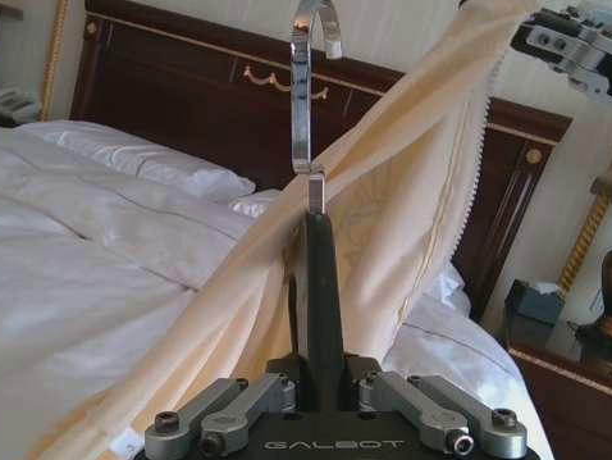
The distance between the lens and point (549,387) is 4.1 feet.
In the depth comparison of point (167,305) and point (402,45), the closer one is point (167,305).
Looking through the camera, point (512,349) is about 4.2 feet away.
Between point (549,387) and point (59,224), the distance is 3.9 feet.
Point (59,224) sits 3.3 feet from the camera.
The distance from the camera to point (570,395) is 4.1 feet.
The actual distance between point (402,45) and point (167,305) is close to 4.6 feet.
